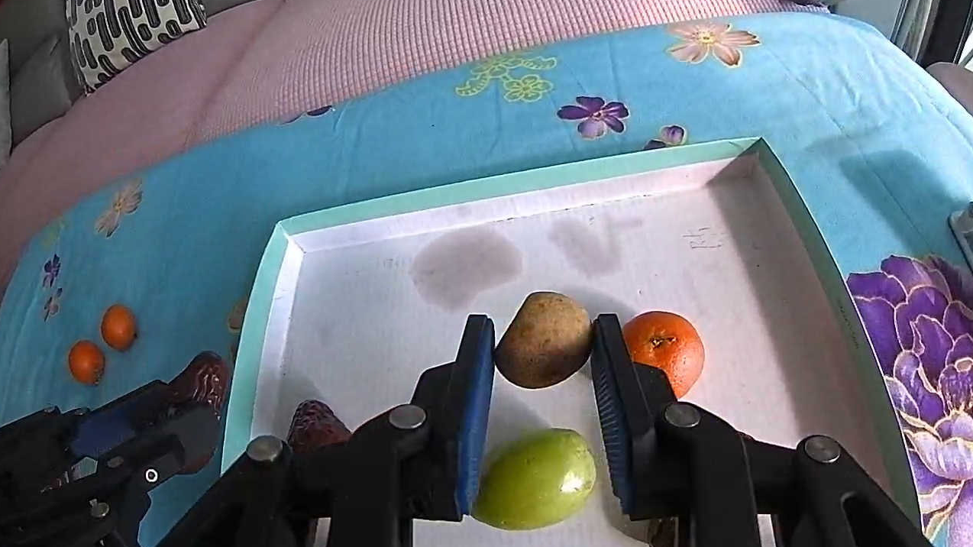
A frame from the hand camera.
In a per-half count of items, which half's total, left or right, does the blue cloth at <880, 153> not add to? left
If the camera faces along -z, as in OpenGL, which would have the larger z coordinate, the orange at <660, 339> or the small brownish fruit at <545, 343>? the small brownish fruit
